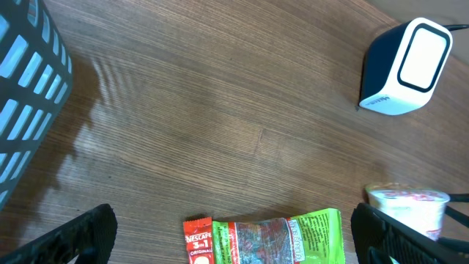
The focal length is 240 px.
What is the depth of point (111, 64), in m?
0.281
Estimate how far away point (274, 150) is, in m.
0.333
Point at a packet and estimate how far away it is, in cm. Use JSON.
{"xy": [300, 239], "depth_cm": 28.6}
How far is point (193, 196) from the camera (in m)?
0.294
